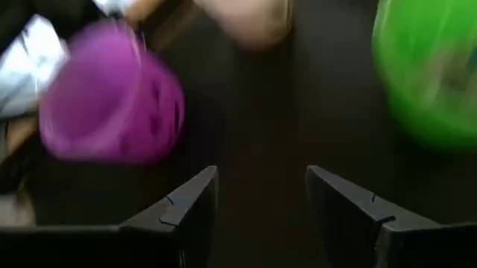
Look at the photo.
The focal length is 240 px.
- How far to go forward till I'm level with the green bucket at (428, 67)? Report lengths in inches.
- 6.4 inches
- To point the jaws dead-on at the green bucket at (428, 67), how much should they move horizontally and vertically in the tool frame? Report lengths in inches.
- right 7.1 inches and up 1.3 inches
